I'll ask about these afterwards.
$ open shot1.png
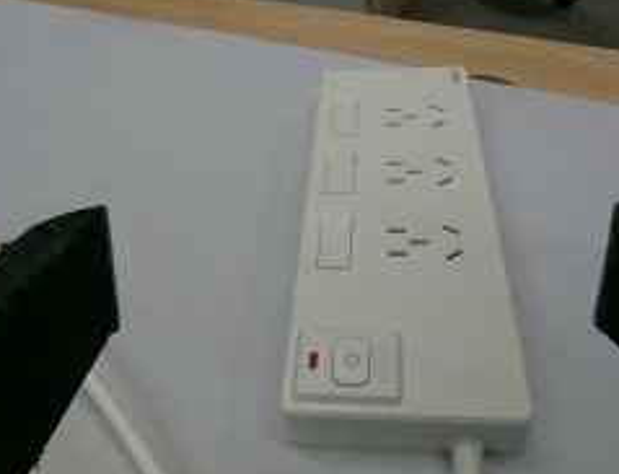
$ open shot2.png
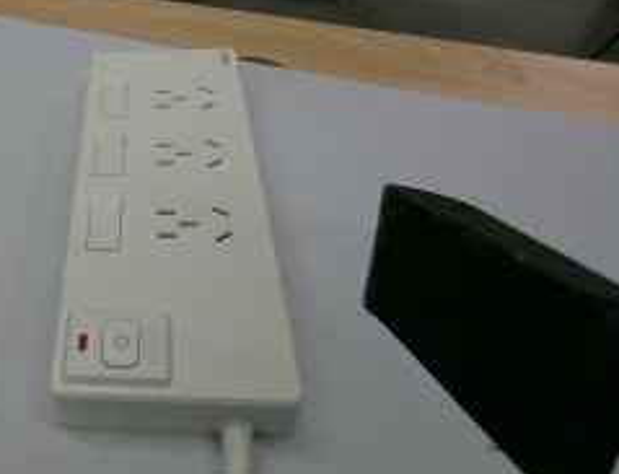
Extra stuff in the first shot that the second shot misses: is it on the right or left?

left

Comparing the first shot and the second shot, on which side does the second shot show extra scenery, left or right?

right

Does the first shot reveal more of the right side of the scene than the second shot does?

no

